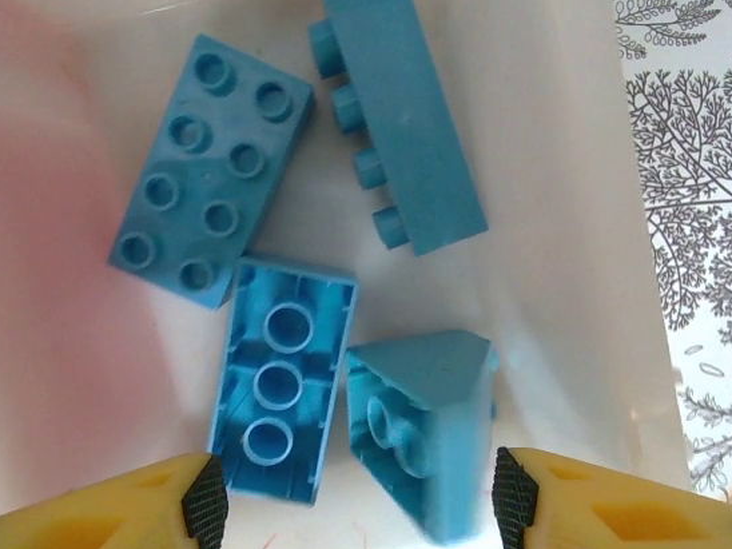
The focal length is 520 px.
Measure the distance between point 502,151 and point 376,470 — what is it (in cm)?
9.8

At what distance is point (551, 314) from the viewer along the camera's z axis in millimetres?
165

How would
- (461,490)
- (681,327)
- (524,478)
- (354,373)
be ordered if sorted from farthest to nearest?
(681,327)
(354,373)
(461,490)
(524,478)

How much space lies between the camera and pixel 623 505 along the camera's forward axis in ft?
0.232

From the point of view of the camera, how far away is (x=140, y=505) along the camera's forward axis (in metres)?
0.069

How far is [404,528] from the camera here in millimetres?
172

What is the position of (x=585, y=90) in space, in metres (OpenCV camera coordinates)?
(0.065, -0.055, 0.156)

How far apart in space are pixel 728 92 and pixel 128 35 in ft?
0.579

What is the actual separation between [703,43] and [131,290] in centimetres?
18.4

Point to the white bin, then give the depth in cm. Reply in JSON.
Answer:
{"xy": [551, 237], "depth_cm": 16.1}

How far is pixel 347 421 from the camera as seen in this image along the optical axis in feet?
0.538

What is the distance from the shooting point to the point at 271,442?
0.141 meters

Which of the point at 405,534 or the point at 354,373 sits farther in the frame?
the point at 405,534

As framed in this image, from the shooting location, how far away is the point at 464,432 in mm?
114

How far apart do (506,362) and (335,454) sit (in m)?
0.062

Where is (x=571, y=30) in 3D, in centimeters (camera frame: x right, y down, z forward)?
(6.0, -7.1, 15.3)

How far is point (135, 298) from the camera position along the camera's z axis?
152 millimetres

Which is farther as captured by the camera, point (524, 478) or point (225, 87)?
point (225, 87)
